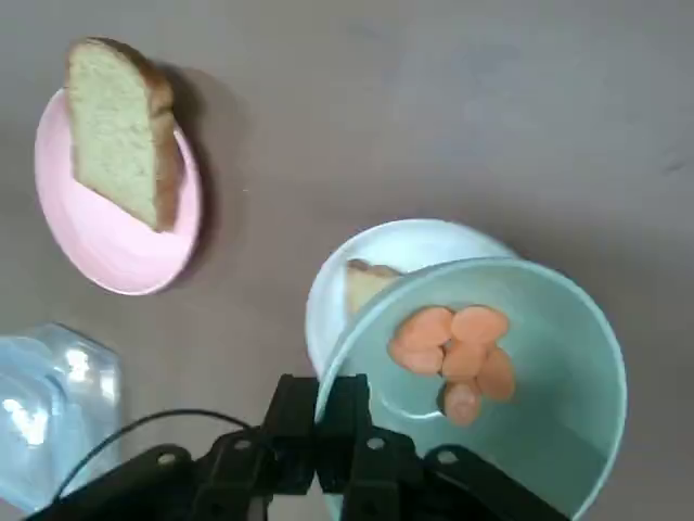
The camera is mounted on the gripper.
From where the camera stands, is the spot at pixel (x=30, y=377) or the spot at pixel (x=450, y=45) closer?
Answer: The spot at pixel (x=450, y=45).
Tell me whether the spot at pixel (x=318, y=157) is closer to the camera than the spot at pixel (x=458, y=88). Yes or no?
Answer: No.
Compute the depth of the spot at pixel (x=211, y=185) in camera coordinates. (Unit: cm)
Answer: 36.9 centimetres.
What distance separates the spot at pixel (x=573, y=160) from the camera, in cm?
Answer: 26.2 centimetres.
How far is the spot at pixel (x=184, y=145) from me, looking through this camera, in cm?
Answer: 33.6 centimetres.
